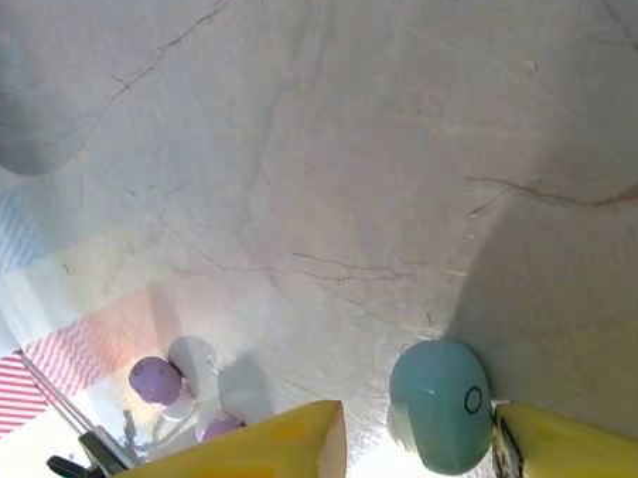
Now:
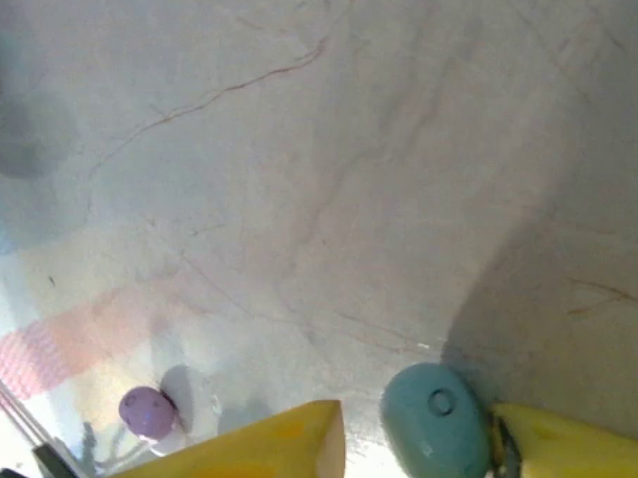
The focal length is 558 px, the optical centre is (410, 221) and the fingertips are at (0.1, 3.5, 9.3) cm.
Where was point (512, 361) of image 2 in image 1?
[435, 272]
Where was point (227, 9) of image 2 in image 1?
out of view
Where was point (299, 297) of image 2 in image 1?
[257, 243]
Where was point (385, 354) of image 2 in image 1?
[334, 286]
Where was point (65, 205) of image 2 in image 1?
[64, 190]
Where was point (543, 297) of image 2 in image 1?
[449, 201]
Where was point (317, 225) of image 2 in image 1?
[260, 167]
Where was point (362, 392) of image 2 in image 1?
[322, 328]
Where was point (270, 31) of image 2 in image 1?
out of view
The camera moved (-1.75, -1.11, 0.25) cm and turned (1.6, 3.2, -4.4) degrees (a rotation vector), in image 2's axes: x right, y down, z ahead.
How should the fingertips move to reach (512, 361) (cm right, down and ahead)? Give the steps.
Match in image 1: (435, 272)
Lens distortion: small
Corrected for the turn = (435, 272) rotated by (-1.6, -3.2, 4.4) degrees = (399, 288)
Parallax in x = 399 - 512 = -113 px
Pixels from centre = 399 - 410 = -11 px
Depth = (focal length * move right - pixels from centre * move ahead) / parallax = (558 * (-1.75) - (-11) * 0.25) / (-113) = (-976.5 - (-2.75)) / (-113) = -973.75 / (-113) = 8.6 cm
Right of the camera = (x - centre x) * depth / focal length = (512 - 410) * 8.6 / 558 = 1.6 cm
Down from the camera = (y - centre y) * depth / focal length = (361 - 221) * 8.6 / 558 = 2.2 cm
From the fingertips = (right, down, depth) - fingertips = (1.6, 2.2, 8.6) - (0.1, 3.5, 9.3) = (1.5, -1.3, -0.7) cm
Between the fingers? maybe
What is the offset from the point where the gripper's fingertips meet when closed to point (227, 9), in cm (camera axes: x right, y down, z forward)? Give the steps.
Match in image 1: out of view, so can't triangulate
Estimated depth: about 10.2 cm
Right of the camera = (x - centre x) * depth / focal length = (227 - 410) * 10.2 / 558 = -3.3 cm
Down from the camera = (y - centre y) * depth / focal length = (9 - 221) * 10.2 / 558 = -3.9 cm
From the fingertips = (right, down, depth) - fingertips = (-3.3, -3.9, 10.2) - (0.1, 3.5, 9.3) = (-3.4, -7.4, 0.9) cm
Between the fingers? no
